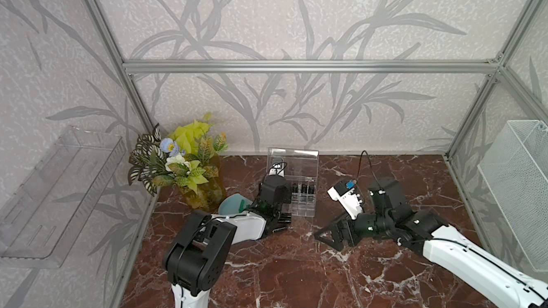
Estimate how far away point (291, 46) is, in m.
0.935
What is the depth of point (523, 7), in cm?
84.6
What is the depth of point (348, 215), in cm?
68.9
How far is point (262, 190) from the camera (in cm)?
78.0
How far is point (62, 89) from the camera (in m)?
0.747
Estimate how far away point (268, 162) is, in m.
1.203
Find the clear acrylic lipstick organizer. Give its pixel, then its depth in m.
(301, 173), 1.174 m
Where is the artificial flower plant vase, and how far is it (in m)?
(186, 158), 0.905 m
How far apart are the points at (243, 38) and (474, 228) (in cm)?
97.7
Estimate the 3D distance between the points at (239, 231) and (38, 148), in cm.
49.3
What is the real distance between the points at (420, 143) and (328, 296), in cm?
74.4
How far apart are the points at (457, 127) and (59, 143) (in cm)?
128.8
